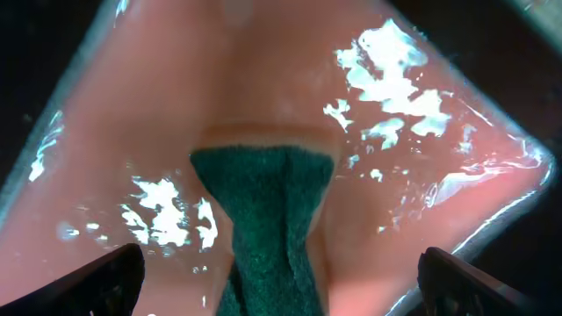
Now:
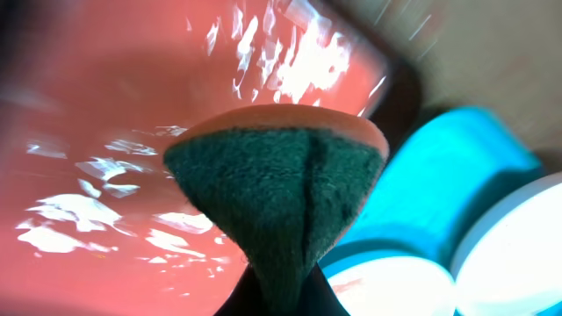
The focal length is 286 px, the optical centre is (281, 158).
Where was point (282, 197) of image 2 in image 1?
moved
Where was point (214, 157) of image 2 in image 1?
moved
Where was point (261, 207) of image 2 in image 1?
moved
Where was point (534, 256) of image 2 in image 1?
out of view
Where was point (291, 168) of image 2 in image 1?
moved
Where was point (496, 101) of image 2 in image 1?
out of view
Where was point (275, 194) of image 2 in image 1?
moved
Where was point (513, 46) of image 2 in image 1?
out of view
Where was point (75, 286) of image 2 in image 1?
out of view
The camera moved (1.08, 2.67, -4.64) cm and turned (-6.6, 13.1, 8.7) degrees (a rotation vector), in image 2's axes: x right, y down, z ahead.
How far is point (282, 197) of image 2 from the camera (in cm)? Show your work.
Same point in image 1: it moved, so can't triangulate
Depth: about 6.7 cm
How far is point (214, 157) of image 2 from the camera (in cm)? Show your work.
Same point in image 1: it moved, so can't triangulate
Depth: about 7.1 cm
